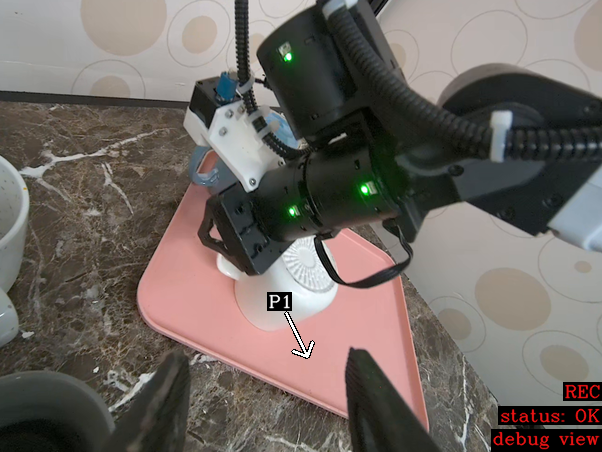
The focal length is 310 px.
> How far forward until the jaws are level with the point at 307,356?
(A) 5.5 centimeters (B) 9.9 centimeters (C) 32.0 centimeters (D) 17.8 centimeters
D
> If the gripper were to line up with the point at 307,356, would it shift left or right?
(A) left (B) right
B
